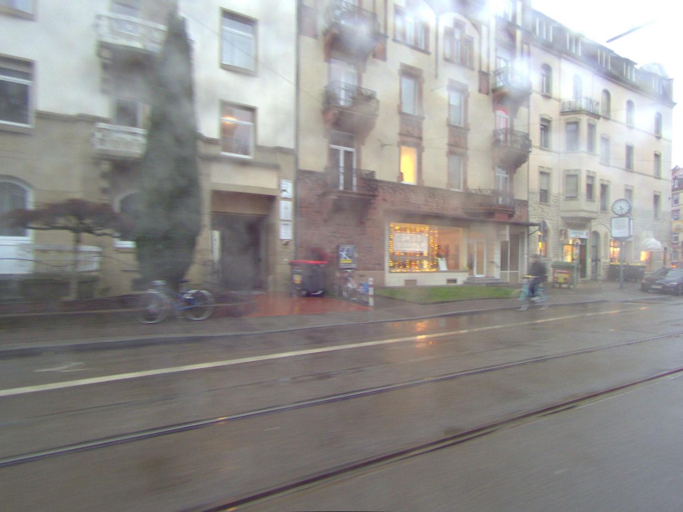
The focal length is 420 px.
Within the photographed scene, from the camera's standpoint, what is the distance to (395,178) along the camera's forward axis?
69.5 ft

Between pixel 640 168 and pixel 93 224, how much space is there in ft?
133

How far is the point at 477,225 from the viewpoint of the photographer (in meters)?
24.9

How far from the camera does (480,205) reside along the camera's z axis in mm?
23698

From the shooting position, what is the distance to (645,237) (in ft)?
115

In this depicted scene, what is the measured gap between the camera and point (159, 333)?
26.8ft

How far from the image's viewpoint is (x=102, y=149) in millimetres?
14103

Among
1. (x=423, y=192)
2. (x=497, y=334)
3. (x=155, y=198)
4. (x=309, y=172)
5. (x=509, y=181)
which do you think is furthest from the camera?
(x=509, y=181)

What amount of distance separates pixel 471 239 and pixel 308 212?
11.2 meters

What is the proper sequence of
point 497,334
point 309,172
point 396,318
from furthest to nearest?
1. point 309,172
2. point 396,318
3. point 497,334

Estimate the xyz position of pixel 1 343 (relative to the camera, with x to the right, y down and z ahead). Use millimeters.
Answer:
(-5668, 1404, 7027)

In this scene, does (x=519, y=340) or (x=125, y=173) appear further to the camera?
(x=125, y=173)

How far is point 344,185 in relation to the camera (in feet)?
74.0

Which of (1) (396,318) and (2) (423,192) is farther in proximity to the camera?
(2) (423,192)

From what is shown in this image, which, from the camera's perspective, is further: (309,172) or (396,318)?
(309,172)

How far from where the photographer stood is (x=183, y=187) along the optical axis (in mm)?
10571

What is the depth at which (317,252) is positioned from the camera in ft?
55.1

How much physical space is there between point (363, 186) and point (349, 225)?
1.94 metres

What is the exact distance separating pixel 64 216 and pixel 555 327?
12758 millimetres

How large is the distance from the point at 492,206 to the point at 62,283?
20.6 metres

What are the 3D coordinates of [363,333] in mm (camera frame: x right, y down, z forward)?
(735, 2496, 14081)

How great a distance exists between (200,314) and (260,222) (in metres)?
9.29

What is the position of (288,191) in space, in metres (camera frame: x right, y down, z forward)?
(-2.25, -2.64, 17.84)
